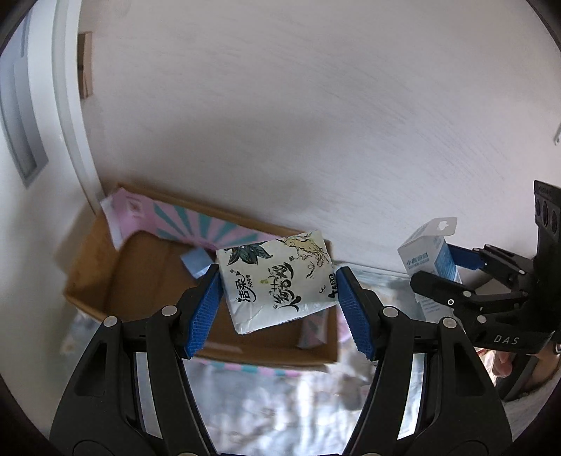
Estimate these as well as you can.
Question: Where along the depth axis is the point at (206, 215), counting from the camera?
Answer: approximately 0.290 m

Question: Which one is less deep in the scene, the point at (416, 281) or the point at (111, 321)?
Answer: the point at (111, 321)

Question: does the point at (388, 144) exceed 0.5 m in distance from the camera
Answer yes or no.
Answer: no

Question: Tell which is farther away: the point at (214, 406) or the point at (270, 272).
Answer: the point at (214, 406)

Question: How much distance separates the camera from the point at (357, 218)?
Answer: approximately 0.322 m

